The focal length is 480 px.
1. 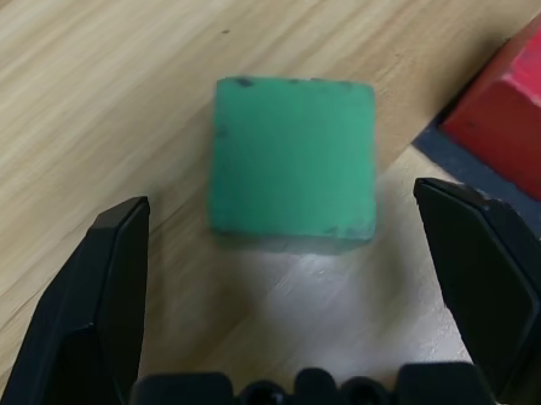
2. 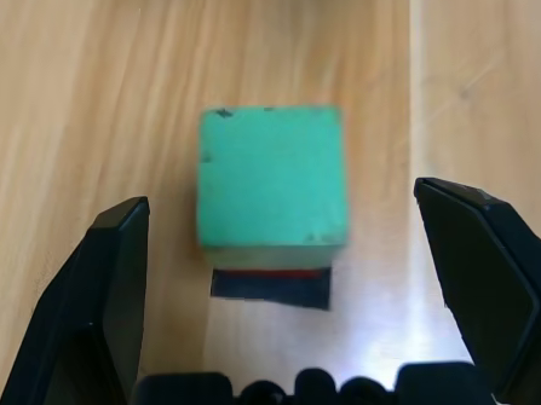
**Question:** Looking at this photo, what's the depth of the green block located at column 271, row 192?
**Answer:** The depth is 5.3 inches.

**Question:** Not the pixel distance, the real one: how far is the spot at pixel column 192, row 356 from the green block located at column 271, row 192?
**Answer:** Straight line: 3.6 inches.

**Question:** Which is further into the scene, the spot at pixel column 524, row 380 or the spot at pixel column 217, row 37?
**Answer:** The spot at pixel column 217, row 37 is further away.

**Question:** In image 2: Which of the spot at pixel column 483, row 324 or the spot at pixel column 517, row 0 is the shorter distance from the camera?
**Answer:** The closer one is the spot at pixel column 483, row 324.

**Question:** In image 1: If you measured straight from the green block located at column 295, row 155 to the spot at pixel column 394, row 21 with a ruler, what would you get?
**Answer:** My estimate is 3.3 inches.

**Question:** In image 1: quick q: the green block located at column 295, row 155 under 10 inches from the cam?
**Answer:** Yes.

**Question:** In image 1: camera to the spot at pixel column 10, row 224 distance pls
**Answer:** That's 5.8 inches.

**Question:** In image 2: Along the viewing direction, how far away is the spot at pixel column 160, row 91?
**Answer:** 8.9 inches from the camera.

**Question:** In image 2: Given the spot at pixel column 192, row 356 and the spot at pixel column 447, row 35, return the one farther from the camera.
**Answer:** The spot at pixel column 447, row 35, it's more distant.

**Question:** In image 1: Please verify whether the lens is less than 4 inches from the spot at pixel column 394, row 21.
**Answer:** No.

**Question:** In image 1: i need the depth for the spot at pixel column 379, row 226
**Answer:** Roughly 6.1 inches.

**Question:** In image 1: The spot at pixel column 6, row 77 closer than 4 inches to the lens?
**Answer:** No.

